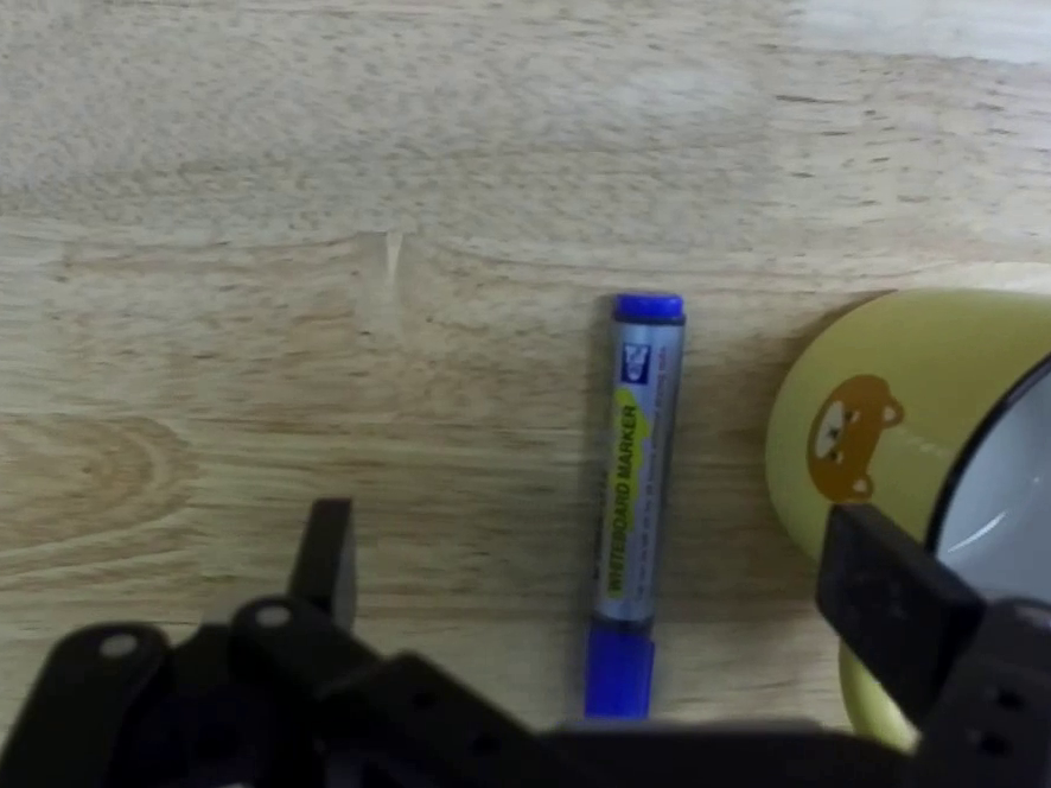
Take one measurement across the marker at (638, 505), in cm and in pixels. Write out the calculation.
True span: about 1.6 cm
Edge pixels: (603, 503), (665, 508)
Span in the image = sqrt((665 - 603)^2 + (508 - 503)^2) = 62 px
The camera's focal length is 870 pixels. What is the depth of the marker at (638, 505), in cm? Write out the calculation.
Depth = focal length * true span / span in the image = 870 * 1.6 / 62 = 22.5 cm
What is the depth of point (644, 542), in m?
0.23
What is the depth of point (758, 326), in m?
0.24
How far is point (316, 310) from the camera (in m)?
0.23
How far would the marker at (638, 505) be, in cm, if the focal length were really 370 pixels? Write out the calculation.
Depth = focal length * true span / span in the image = 370 * 1.6 / 62 = 9.5 cm
